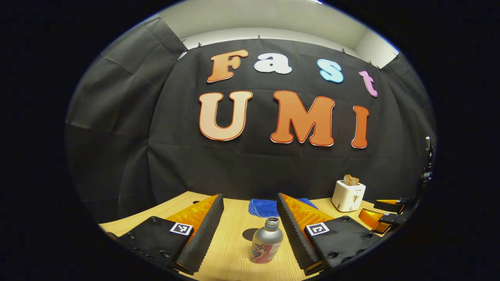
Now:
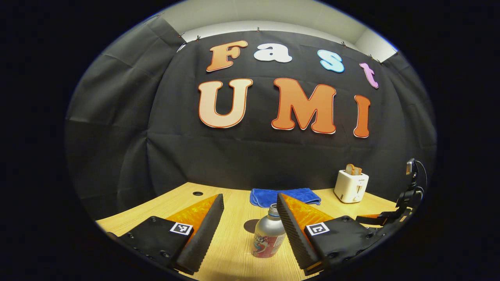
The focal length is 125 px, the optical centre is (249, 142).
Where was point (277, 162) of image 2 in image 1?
[275, 174]
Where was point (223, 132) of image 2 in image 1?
[223, 144]
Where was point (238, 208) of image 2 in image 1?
[237, 218]
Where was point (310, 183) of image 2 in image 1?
[308, 194]
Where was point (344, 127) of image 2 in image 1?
[342, 139]
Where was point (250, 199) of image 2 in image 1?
[249, 209]
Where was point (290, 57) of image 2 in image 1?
[289, 68]
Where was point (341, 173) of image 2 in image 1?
[339, 183]
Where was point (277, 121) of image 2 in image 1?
[276, 134]
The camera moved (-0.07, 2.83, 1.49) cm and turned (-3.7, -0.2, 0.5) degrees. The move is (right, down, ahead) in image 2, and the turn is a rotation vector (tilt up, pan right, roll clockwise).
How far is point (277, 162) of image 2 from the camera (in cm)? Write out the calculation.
Match in image 1: (275, 174)
Lens distortion: too large to triangulate
Depth by eye ~ 55.5 cm
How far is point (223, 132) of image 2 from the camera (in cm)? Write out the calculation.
Match in image 1: (223, 144)
Lens distortion: small
With the camera's turn undone = (223, 144) rotated by (3.7, 0.2, -0.5) degrees = (223, 136)
Parallax in y = 136 - 132 = 4 px, too small to triangulate
Depth by eye ~ 55.8 cm
